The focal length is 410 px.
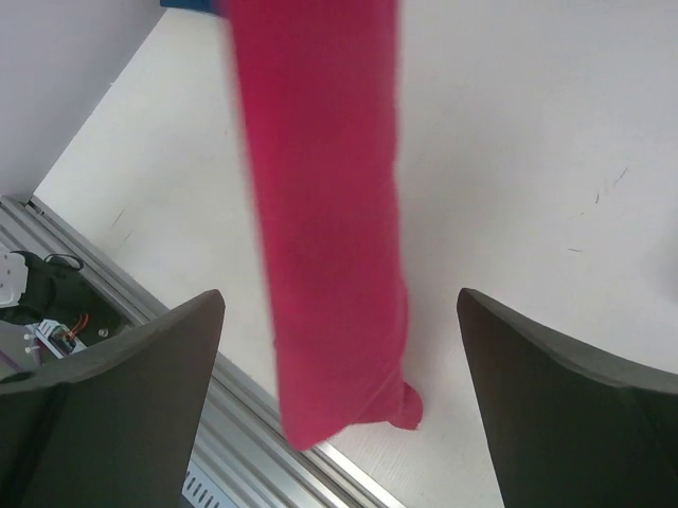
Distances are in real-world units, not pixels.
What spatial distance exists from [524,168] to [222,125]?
1.502 feet

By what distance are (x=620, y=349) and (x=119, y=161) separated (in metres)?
0.78

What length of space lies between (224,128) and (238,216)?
16.2cm

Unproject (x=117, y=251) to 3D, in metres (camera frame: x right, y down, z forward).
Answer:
(-0.357, -0.013, 0.656)

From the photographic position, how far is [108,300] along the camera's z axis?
0.63 metres

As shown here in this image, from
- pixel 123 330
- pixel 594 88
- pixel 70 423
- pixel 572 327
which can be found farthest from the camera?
pixel 123 330

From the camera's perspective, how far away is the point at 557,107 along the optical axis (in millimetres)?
518

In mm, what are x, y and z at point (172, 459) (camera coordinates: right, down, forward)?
(-45, 53, 109)

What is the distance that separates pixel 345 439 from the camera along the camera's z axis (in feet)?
1.58

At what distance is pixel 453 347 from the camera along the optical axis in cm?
47.5

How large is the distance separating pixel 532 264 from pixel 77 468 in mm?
485

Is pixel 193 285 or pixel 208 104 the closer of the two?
pixel 193 285

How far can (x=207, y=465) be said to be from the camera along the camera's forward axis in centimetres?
51.9

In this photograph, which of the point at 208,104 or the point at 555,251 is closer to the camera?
the point at 555,251

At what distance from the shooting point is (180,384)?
0.11 metres

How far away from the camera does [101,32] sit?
0.76 meters

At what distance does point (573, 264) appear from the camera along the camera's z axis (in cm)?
46.3

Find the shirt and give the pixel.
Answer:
(323, 213)
